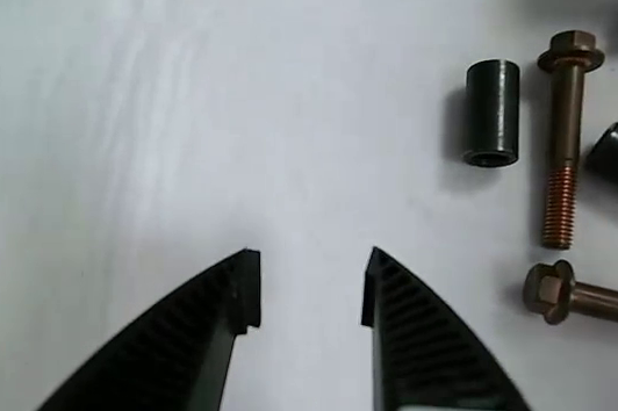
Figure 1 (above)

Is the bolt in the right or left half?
right
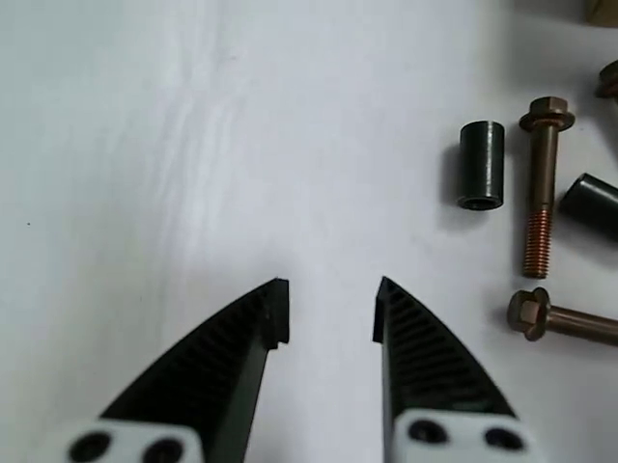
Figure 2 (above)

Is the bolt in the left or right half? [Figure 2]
right
